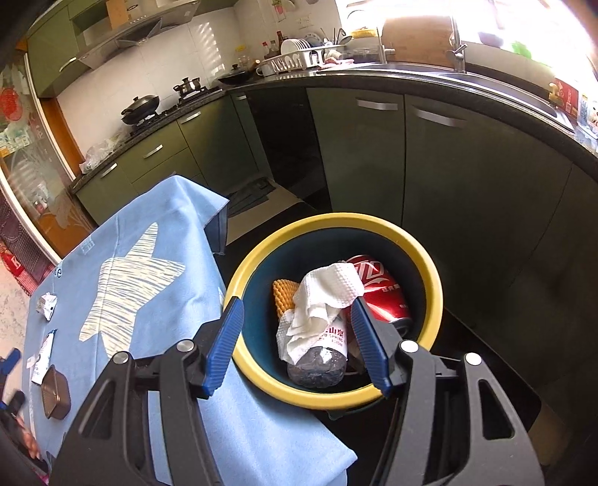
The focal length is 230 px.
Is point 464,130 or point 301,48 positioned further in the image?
point 301,48

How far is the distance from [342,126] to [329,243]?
51.8cm

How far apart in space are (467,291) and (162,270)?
0.764 meters

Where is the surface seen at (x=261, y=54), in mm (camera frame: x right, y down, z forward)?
(-267, -1443, 1281)

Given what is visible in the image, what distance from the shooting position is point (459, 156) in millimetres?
374

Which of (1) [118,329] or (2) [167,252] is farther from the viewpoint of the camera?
(2) [167,252]

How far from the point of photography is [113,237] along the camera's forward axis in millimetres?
326

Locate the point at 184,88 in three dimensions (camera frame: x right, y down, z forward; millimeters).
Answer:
(-807, -1128, 1226)

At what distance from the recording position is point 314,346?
8.73 inches

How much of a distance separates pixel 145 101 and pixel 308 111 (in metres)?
1.237

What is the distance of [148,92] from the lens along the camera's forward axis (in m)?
1.253

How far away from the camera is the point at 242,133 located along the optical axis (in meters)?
1.452

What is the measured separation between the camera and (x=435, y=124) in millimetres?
382

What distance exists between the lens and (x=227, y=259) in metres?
1.251

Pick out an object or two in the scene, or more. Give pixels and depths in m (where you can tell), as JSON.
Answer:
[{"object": "tray", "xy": [55, 393]}, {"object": "red can", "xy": [378, 288], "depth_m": 0.254}, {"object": "yellow-rimmed bin", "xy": [430, 269], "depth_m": 0.206}, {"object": "clear bottle", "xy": [321, 359]}, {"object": "sink", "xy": [486, 80]}, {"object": "white tissue", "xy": [321, 303], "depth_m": 0.252}]

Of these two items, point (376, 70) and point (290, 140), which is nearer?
point (376, 70)

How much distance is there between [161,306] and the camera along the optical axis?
0.201m

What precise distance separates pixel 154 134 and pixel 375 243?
4.880ft
